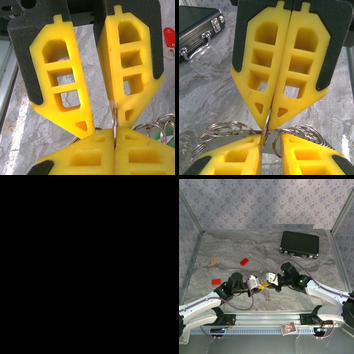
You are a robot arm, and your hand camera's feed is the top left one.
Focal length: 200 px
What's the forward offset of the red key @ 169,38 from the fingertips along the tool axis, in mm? 270 millimetres
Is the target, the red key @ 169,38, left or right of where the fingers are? right
